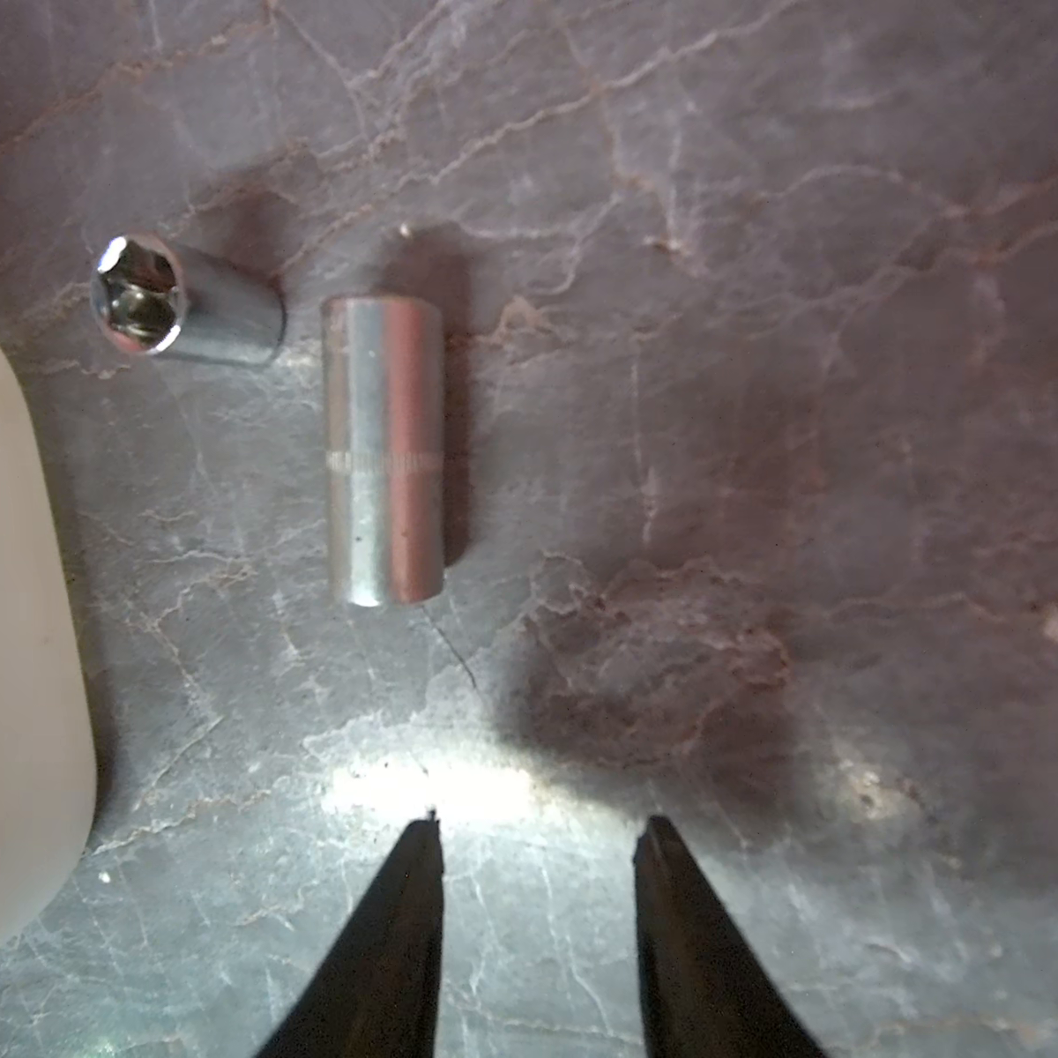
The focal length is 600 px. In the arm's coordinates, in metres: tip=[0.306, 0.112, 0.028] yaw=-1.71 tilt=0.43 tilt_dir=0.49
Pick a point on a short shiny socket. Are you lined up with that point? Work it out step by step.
Short shiny socket: at (189, 302)
Spot straight below the gripper: (560, 791)
Offset right in the picture ~ -0.055 m
Offset up in the picture ~ 0.082 m
Picture right, in the arm's axes = (cos(yaw), sin(yaw)) = (cos(-1.71), sin(-1.71)) = (-0.139, -0.990)
Picture up, in the arm's axes = (-sin(yaw), cos(yaw)) = (0.990, -0.139)
Move = offset right * picture right + offset up * picture up = -0.055 * (-0.139, -0.990) + 0.082 * (0.990, -0.139) = (0.089, 0.043) m
New position = tip + move = (0.306, 0.112) + (0.089, 0.043) = (0.395, 0.155) m
Distance to move = sqrt(0.089**2 + 0.043**2) = 0.099 m
Lined up (within 0.02 m)? 0.099 >= 0.02, so no
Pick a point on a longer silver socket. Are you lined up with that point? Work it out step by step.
Longer silver socket: at (384, 448)
Spot straight below the gripper: (560, 791)
Offset right in the picture ~ -0.026 m
Offset up in the picture ~ 0.061 m
Picture right, in the arm's axes = (cos(yaw), sin(yaw)) = (cos(-1.71), sin(-1.71)) = (-0.139, -0.990)
Picture up, in the arm's axes = (-sin(yaw), cos(yaw)) = (0.990, -0.139)
Move = offset right * picture right + offset up * picture up = -0.026 * (-0.139, -0.990) + 0.061 * (0.990, -0.139) = (0.064, 0.017) m
New position = tip + move = (0.306, 0.112) + (0.064, 0.017) = (0.370, 0.129) m
Distance to move = sqrt(0.064**2 + 0.017**2) = 0.066 m
Lined up (within 0.02 m)? 0.066 >= 0.02, so no
